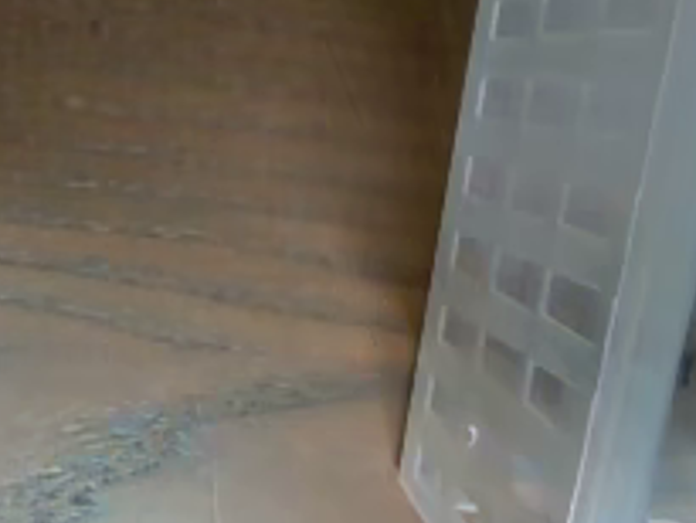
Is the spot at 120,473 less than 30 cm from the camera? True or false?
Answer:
true
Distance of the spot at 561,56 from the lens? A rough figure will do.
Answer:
17 cm
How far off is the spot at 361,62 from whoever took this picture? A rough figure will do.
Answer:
21 cm
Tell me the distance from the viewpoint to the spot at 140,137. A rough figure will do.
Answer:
20 cm
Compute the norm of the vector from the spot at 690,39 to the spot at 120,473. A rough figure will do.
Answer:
13 cm
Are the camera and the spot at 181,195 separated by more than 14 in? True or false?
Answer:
false
